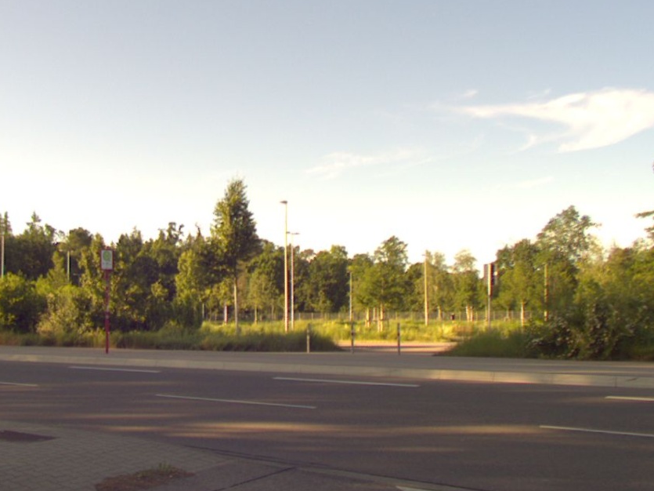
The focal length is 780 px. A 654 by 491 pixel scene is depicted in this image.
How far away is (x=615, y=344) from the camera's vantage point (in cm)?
2222

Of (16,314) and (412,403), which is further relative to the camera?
(16,314)

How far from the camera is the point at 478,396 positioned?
522 inches

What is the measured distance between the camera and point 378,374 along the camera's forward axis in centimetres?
1657

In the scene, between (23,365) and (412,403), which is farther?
(23,365)

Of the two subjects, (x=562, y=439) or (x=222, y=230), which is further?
(x=222, y=230)

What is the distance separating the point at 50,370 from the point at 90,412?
830 centimetres

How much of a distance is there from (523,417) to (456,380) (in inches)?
209

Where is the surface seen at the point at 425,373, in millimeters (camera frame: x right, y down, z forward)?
(1864, 2486, 16224)

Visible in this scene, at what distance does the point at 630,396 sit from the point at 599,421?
323 centimetres

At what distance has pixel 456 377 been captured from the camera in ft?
52.3

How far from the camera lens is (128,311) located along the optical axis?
31.6 m

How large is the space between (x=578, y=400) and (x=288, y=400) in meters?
4.24

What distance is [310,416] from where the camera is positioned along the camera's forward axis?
10.4 meters

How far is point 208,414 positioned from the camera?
1059 cm

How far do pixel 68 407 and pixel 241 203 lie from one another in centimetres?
1863

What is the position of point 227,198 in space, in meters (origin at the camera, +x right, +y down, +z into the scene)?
(-3.75, -1.73, 29.49)

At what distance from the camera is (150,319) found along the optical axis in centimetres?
3205

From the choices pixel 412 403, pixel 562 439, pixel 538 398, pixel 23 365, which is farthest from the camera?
pixel 23 365

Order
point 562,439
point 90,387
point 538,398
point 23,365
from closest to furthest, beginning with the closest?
point 562,439 < point 538,398 < point 90,387 < point 23,365

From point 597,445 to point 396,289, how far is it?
124 ft

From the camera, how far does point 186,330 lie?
30550mm

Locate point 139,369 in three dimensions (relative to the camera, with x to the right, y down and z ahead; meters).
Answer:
(-4.64, 2.98, 18.96)
